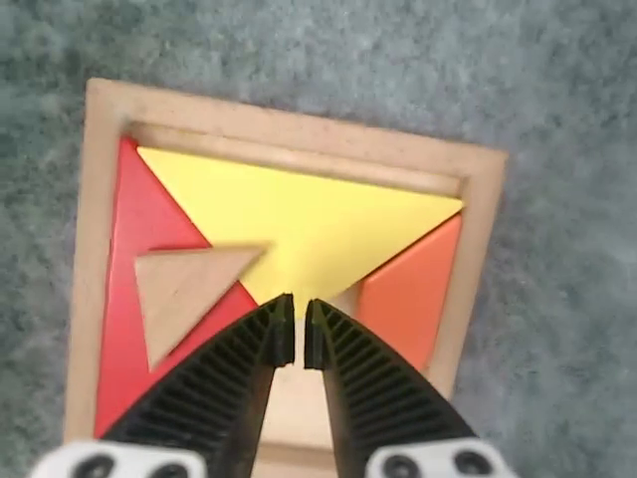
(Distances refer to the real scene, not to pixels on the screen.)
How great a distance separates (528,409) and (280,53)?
14.7 cm

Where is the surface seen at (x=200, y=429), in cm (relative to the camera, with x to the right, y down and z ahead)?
(-2.2, 3.3, 7.9)

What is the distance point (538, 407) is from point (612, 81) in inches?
4.43

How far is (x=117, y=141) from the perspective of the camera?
12.6 cm

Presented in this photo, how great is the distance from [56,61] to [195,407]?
109mm

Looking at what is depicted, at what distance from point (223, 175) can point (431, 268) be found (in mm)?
69

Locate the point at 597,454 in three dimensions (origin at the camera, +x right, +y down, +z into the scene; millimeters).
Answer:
(99, 80, 166)

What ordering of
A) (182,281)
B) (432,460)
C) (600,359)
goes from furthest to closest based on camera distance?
(600,359) → (182,281) → (432,460)

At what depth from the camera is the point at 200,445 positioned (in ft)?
0.251

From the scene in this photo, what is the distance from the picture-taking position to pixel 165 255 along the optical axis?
13.2cm

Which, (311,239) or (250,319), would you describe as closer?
(250,319)

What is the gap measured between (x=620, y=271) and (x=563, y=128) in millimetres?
53

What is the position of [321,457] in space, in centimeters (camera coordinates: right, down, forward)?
(-0.2, 7.4, 15.3)

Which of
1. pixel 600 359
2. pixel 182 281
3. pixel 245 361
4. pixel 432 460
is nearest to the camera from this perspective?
pixel 432 460

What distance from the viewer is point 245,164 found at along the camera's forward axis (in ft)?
0.426

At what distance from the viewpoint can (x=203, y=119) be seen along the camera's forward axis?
12.7 cm

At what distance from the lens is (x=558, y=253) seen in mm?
150

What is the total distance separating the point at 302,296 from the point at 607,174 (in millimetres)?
107

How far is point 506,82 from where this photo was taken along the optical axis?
0.139m

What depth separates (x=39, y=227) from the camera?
0.138 meters

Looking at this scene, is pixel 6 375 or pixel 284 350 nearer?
pixel 284 350

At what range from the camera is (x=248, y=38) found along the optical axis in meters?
0.132

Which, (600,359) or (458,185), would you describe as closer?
(458,185)
